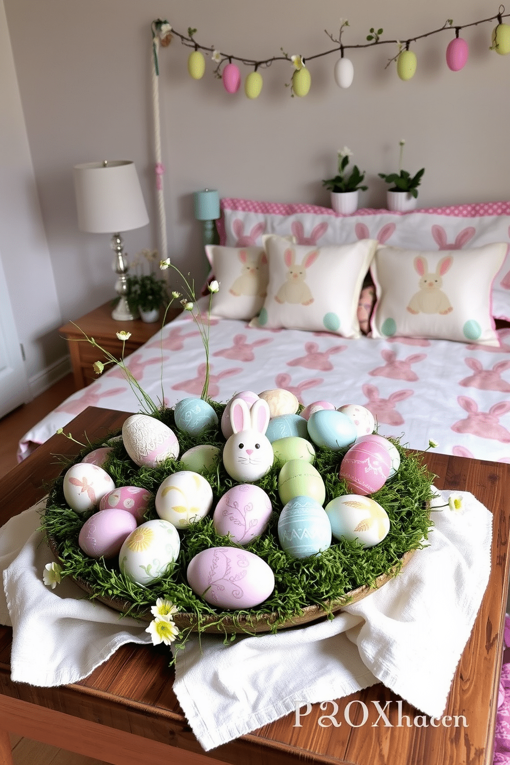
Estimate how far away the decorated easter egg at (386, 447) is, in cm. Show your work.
Opposite edges: (358, 437), (395, 473)
True size: about 8.7 cm
Size in the image = sqrt((395 - 358)^2 + (473 - 437)^2) = 52 px
Focal length: about 660 px
Distance = focal length * true size / size in the image = 660 * 8.7 / 52 = 110.4 cm
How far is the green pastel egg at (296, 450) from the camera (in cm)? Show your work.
Opposite edges: (273, 452), (315, 452)
True size: about 7.0 cm
Size in the image = 315 - 273 = 42 px
Distance = focal length * true size / size in the image = 660 * 7.0 / 42 = 110.0 cm
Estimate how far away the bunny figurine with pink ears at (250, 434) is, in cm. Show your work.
Opposite edges: (242, 398), (242, 482)
True size: about 13.1 cm
Size in the image = 482 - 398 = 84 px
Distance = focal length * true size / size in the image = 660 * 13.1 / 84 = 102.9 cm
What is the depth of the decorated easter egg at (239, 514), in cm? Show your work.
Opposite edges: (242, 483), (242, 545)
True size: about 9.0 cm
Size in the image = 545 - 483 = 62 px
Distance = focal length * true size / size in the image = 660 * 9.0 / 62 = 95.8 cm
